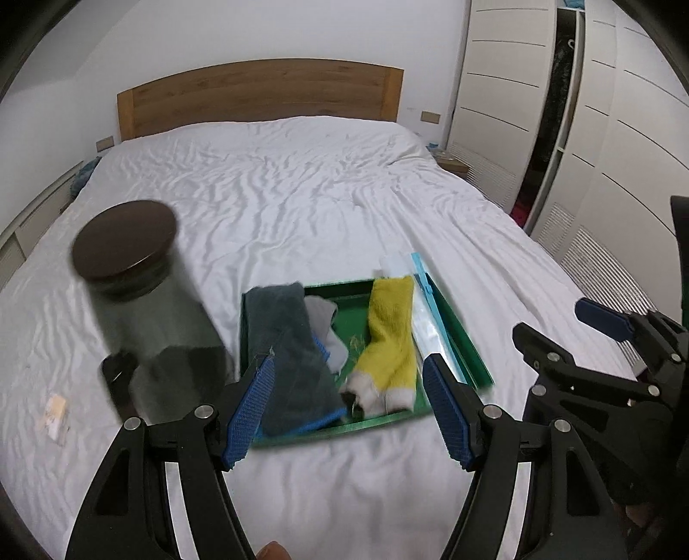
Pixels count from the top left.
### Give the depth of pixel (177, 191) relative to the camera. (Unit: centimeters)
67

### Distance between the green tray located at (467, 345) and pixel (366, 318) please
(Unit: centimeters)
16

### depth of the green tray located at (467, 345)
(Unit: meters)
0.35

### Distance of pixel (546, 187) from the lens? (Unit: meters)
1.13

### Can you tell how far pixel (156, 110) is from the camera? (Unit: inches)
40

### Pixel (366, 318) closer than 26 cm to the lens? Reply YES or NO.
NO

